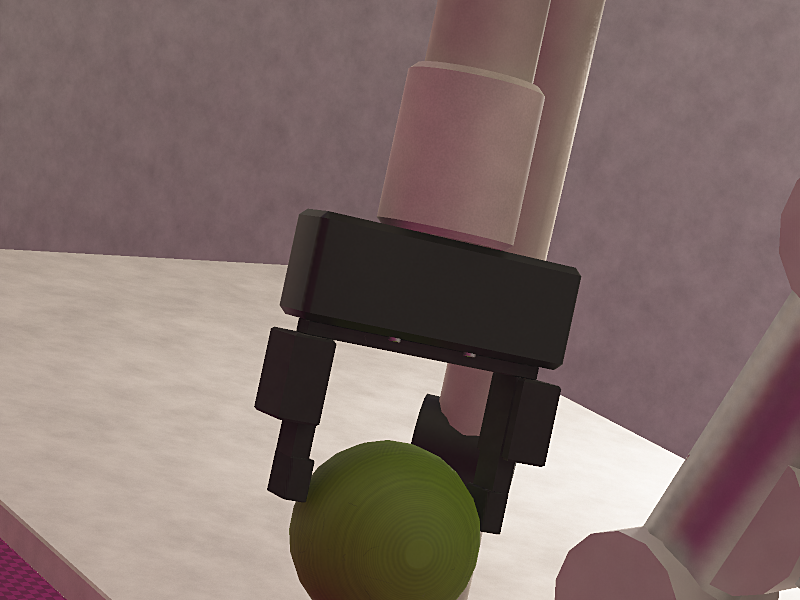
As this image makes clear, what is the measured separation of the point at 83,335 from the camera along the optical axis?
2049 millimetres

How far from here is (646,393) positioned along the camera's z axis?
431.3cm

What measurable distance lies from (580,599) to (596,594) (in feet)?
0.04

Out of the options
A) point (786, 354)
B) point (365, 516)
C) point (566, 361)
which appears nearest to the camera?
point (365, 516)

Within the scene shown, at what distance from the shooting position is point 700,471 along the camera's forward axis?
113.4cm

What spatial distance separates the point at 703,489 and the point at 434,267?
40.9cm

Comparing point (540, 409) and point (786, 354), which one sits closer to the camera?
point (540, 409)

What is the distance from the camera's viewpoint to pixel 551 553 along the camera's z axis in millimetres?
1679

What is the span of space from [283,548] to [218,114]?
3.45 metres

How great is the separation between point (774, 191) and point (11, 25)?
2.27 metres

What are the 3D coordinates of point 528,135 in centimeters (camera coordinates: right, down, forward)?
(5.2, -6.7, 77.9)

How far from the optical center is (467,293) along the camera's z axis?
78.3 centimetres

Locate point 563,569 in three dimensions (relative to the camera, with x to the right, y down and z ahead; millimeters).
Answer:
(101, 166, 1186)

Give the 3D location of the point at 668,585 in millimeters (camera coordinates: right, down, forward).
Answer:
(158, 168, 1130)

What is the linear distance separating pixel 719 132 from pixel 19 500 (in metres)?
2.87

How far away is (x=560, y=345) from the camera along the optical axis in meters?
0.80

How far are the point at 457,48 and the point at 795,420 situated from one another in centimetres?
41.4

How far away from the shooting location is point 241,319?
226.2cm

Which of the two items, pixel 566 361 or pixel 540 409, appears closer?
pixel 540 409

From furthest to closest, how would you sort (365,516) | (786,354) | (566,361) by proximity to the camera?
1. (566,361)
2. (786,354)
3. (365,516)

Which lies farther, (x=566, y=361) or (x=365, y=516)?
(x=566, y=361)

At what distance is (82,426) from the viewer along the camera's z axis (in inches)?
68.86

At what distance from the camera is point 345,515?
2.481ft
